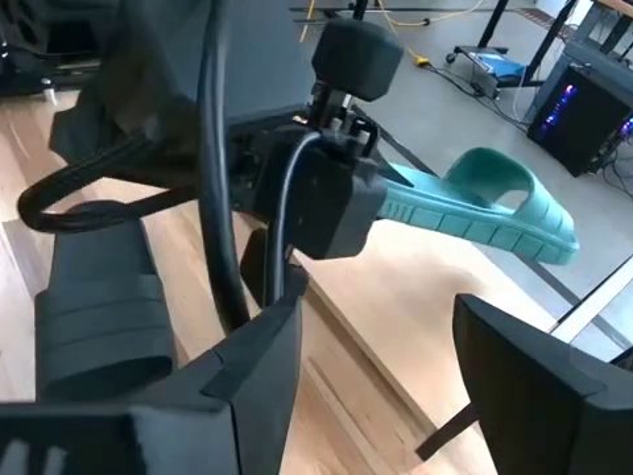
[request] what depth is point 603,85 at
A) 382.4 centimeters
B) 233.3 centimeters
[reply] B) 233.3 centimeters
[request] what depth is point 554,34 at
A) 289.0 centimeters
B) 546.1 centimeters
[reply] A) 289.0 centimeters
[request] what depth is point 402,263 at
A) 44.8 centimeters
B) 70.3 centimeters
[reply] A) 44.8 centimeters
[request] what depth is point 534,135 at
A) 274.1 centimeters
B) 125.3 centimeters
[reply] A) 274.1 centimeters
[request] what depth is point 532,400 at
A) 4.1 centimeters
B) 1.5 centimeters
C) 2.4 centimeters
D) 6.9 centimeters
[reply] D) 6.9 centimeters
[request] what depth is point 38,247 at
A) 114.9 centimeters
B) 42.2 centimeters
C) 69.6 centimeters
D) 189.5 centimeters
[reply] B) 42.2 centimeters
